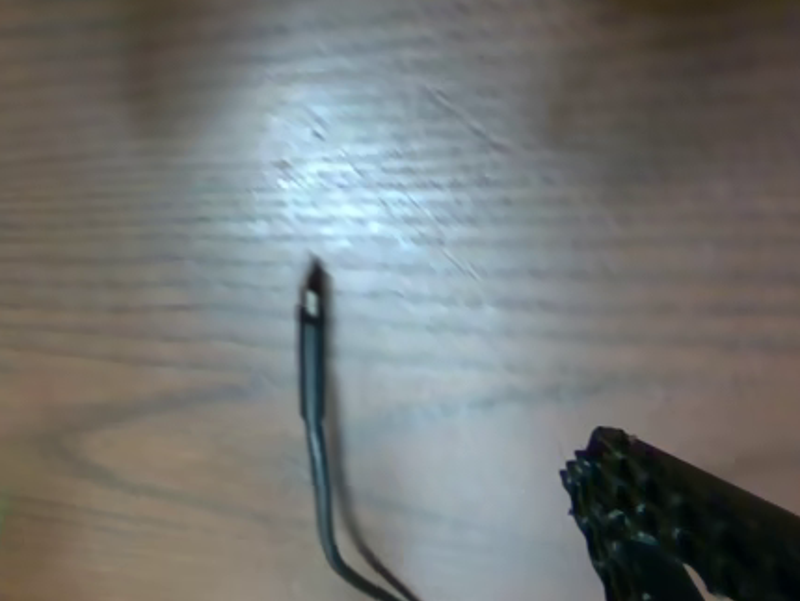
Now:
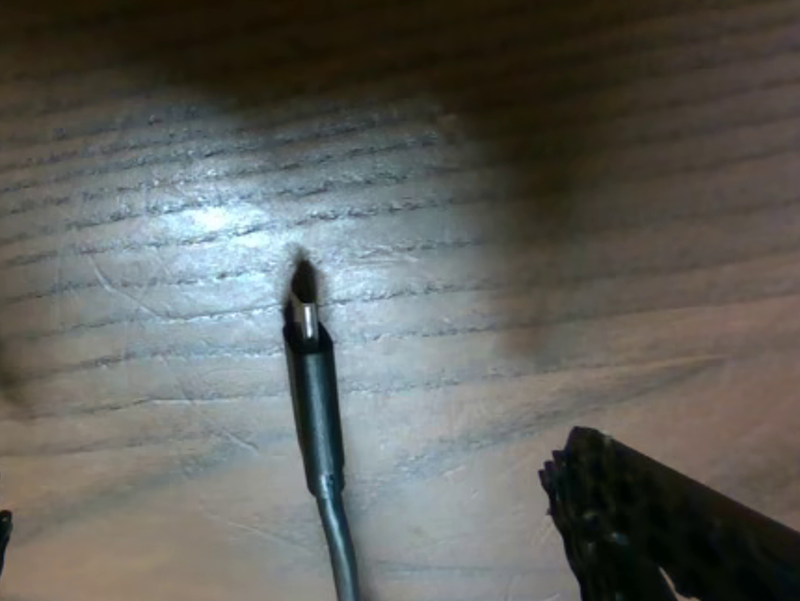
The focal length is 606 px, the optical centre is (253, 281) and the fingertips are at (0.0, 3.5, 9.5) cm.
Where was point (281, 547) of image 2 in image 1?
[287, 466]
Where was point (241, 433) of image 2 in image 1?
[266, 372]
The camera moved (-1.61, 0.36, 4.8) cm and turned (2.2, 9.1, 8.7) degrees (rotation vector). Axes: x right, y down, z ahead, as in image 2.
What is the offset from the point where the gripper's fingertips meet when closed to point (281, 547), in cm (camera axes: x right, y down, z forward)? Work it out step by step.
Same point in image 1: (287, 466)
Lens distortion: small
With the camera's turn undone = (287, 466) rotated by (-2.2, -9.1, -8.7) degrees = (221, 492)
Disparity in x = 221 − 281 = -60 px
Pixels from centre = 221 − 253 = -32 px
Depth = (focal length × move right − pixels from centre × move ahead) ÷ disparity = (606 × (-1.61) − (-32) × 4.8) ÷ (-60) = (-975.66 − (-153.6)) ÷ (-60) = -822.06 ÷ (-60) = 13.7 cm
Right of the camera = (x − centre x) × depth ÷ focal length = (281 − 253) × 13.7 ÷ 606 = 0.6 cm
Down from the camera = (y − centre y) × depth ÷ focal length = (547 − 281) × 13.7 ÷ 606 = 6.0 cm
Offset = (right, down, depth) − fingertips = (0.6, 6.0, 13.7) − (0.0, 3.5, 9.5) = (0.6, 2.5, 4.2) cm
Would closing now pinch that exact spot? no
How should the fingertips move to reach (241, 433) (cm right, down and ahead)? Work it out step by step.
Same point in image 1: (266, 372)
Lens distortion: small
With the camera's turn undone = (266, 372) rotated by (-2.2, -9.1, -8.7) degrees = (185, 401)
Disparity in x = 185 − 241 = -56 px
Pixels from centre = 185 − 253 = -68 px
Depth = (focal length × move right − pixels from centre × move ahead) ÷ disparity = (606 × (-1.61) − (-68) × 4.8) ÷ (-56) = (-975.66 − (-326.4)) ÷ (-56) = -649.26 ÷ (-56) = 11.6 cm
Right of the camera = (x − centre x) × depth ÷ focal length = (241 − 253) × 11.6 ÷ 606 = -0.2 cm
Down from the camera = (y − centre y) × depth ÷ focal length = (433 − 281) × 11.6 ÷ 606 = 2.9 cm
Offset = (right, down, depth) − fingertips = (-0.2, 2.9, 11.6) − (0.0, 3.5, 9.5) = (-0.2, -0.6, 2.1) cm
Would closing now pinch that exact spot? no
